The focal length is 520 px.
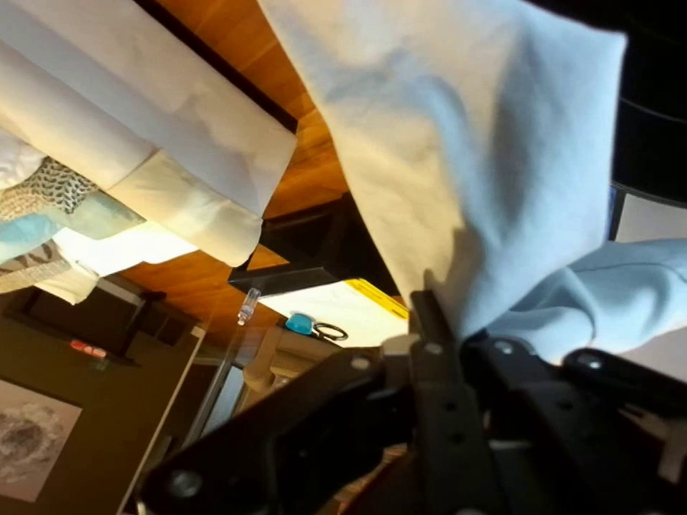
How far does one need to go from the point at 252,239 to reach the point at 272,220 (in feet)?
4.03

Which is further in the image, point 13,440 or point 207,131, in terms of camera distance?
point 13,440

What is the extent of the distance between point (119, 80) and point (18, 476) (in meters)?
4.87

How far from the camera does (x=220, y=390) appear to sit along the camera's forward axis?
6.74 m

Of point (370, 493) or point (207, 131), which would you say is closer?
point (370, 493)

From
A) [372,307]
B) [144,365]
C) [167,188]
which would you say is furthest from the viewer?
[144,365]

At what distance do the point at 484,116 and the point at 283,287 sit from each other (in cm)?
254.6

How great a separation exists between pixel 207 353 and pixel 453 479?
6.98 m

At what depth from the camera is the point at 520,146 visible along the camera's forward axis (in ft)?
0.42

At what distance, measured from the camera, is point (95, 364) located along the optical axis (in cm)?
543.0

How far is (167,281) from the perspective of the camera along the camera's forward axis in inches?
200.88

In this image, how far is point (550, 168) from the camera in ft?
0.42

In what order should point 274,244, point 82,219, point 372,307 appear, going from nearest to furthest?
point 82,219 → point 372,307 → point 274,244

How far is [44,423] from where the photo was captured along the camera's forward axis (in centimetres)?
511.4

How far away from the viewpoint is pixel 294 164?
2423mm

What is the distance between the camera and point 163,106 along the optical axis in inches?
67.52

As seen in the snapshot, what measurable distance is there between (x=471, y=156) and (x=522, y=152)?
0.01 meters

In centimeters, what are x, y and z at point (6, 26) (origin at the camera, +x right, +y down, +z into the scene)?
(-91.6, -62.9, 144.1)

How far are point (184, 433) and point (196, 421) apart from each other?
19.3 centimetres

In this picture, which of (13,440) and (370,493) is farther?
(13,440)

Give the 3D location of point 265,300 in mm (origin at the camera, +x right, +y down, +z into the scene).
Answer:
(-426, 238, 2879)

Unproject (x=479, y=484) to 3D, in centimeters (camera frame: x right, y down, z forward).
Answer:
(2.0, 3.3, 7.5)

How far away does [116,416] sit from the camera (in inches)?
218.99
